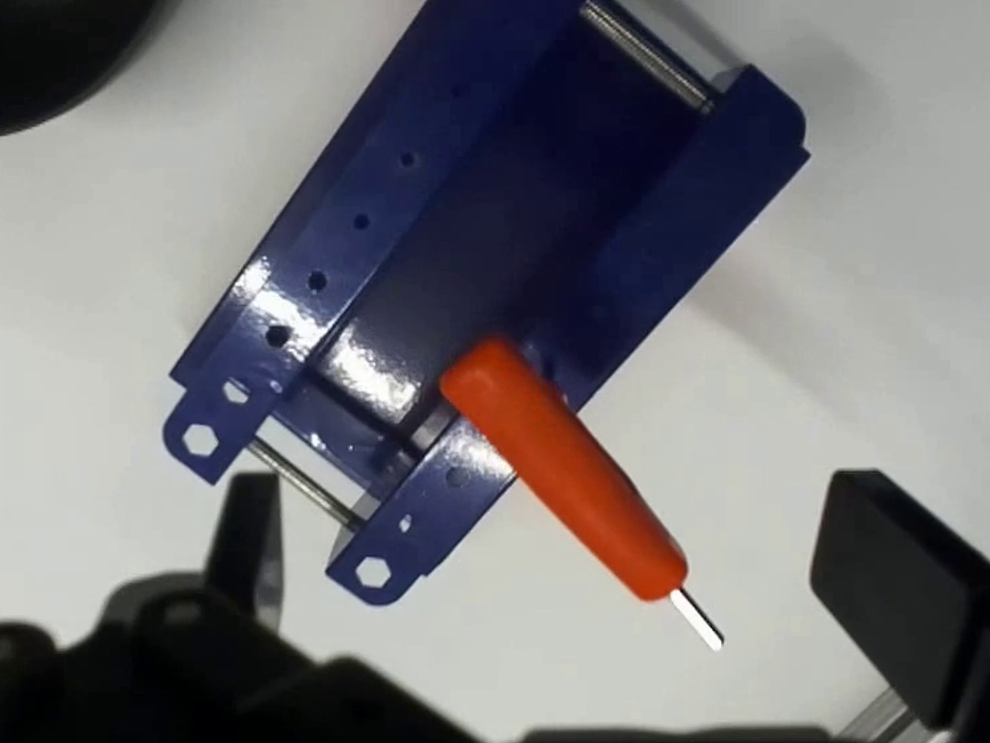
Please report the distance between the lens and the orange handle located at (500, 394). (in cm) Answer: The camera is 26.1 cm from the orange handle located at (500, 394).
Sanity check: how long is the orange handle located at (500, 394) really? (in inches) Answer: Roughly 3.4 in at its longest.
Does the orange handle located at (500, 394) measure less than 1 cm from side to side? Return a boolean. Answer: False
